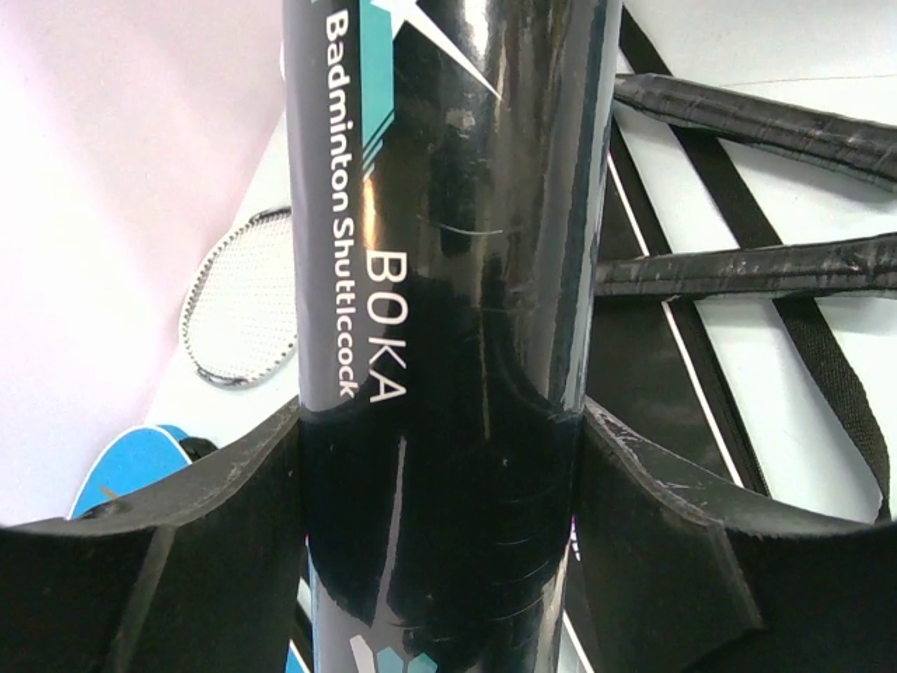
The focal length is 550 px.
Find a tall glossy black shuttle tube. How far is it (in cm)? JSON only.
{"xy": [446, 119], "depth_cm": 8.5}
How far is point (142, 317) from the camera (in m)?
0.610
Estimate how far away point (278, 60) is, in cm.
66.4
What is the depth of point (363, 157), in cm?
8.9
